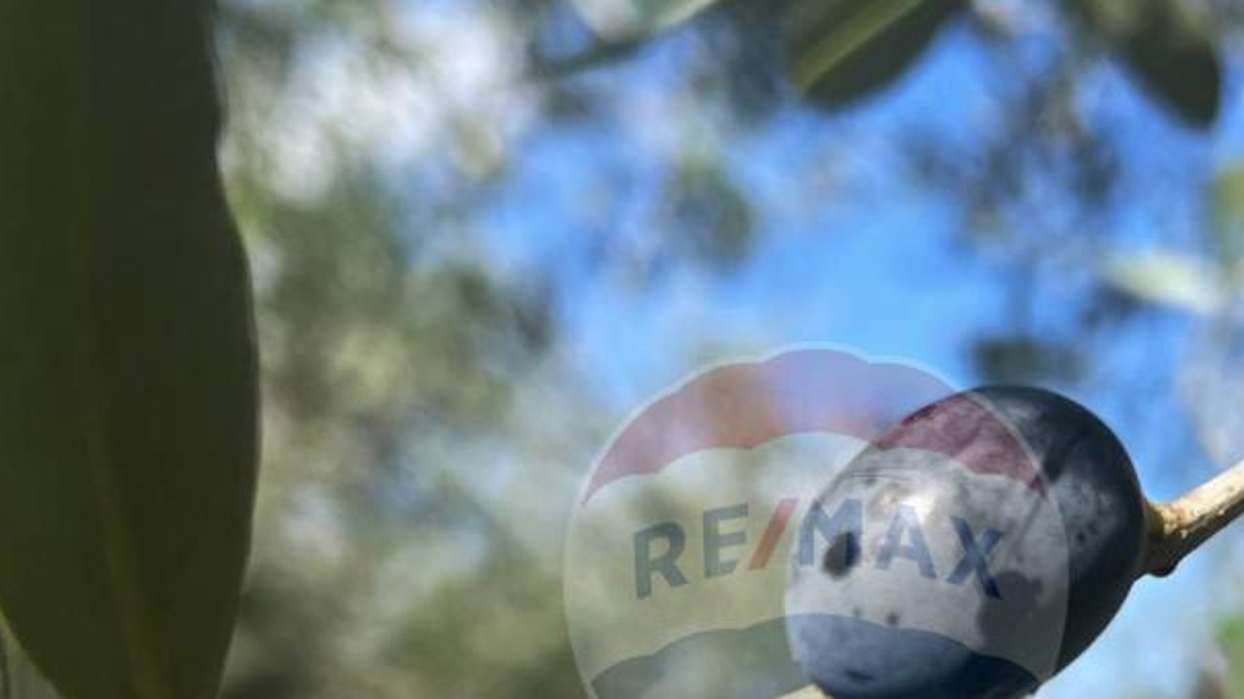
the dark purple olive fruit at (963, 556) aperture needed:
1.4 cm.
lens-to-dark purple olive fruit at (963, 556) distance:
15.4 cm.
